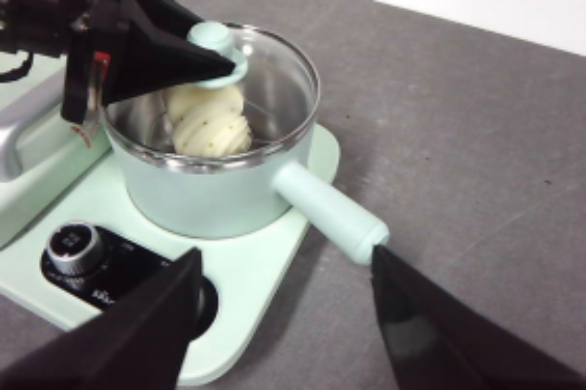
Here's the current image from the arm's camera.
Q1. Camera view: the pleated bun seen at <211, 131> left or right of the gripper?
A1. left

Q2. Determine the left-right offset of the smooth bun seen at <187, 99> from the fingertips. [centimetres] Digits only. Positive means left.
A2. 8

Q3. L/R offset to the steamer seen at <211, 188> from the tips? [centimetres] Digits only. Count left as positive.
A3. 5

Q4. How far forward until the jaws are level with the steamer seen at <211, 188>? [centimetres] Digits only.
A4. 15

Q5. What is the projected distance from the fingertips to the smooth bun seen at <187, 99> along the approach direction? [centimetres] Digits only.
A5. 23

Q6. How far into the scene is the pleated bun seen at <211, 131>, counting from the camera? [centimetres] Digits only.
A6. 31

